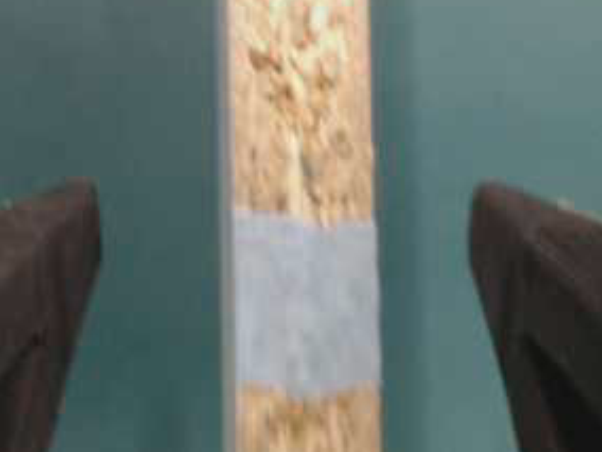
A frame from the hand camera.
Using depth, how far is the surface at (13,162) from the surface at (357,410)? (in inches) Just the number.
2.9

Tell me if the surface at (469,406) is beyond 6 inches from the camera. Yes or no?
yes

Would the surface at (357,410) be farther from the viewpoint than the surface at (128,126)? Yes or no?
no

